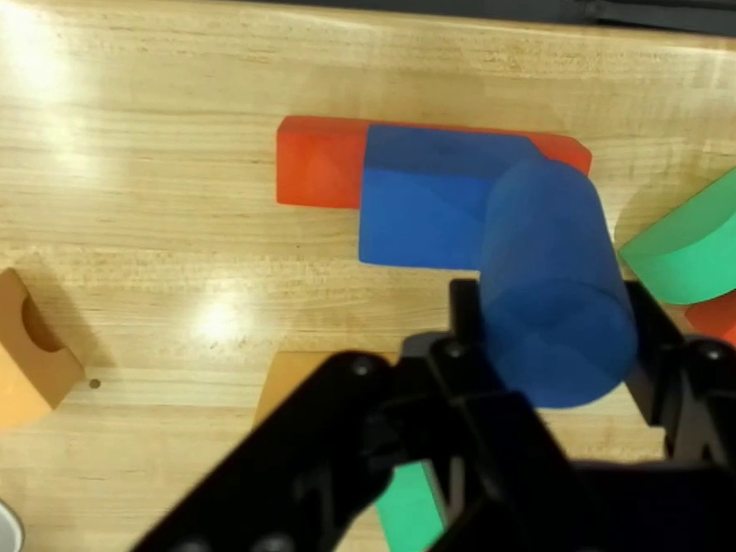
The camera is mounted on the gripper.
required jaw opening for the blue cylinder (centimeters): 3.6
